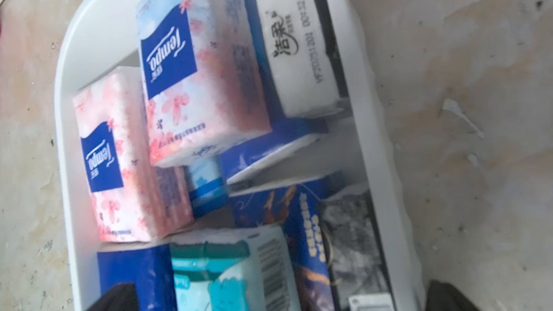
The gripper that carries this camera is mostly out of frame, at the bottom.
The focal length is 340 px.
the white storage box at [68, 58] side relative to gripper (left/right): Left
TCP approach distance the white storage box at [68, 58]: 11.1 cm
